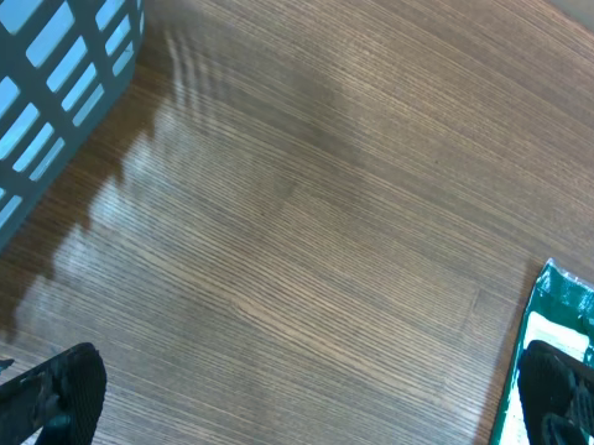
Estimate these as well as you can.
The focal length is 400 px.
Guess how far the spot at (x=349, y=252) is from the lens. I need it in inches. Roughly is fine. Spell it out.
=> eleven inches
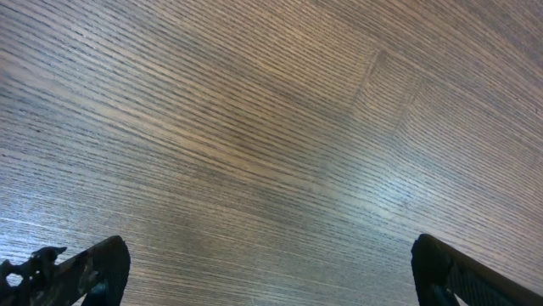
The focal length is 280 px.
Guess how far the spot at (x=36, y=170) is from the lens. I need it in inches. Roughly is fine. Spell it out.
=> five inches
